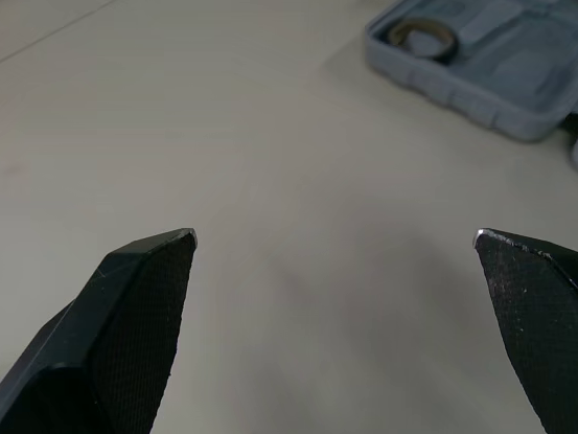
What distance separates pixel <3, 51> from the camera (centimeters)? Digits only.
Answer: 28
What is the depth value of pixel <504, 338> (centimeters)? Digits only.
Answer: 9
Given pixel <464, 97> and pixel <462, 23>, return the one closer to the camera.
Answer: pixel <464, 97>
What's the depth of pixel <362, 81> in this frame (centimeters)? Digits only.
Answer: 24
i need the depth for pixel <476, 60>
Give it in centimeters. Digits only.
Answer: 24
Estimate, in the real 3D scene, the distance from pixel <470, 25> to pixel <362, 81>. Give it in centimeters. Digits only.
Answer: 8
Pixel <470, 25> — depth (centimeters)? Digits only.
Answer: 25
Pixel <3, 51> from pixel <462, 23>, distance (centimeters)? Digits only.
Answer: 31
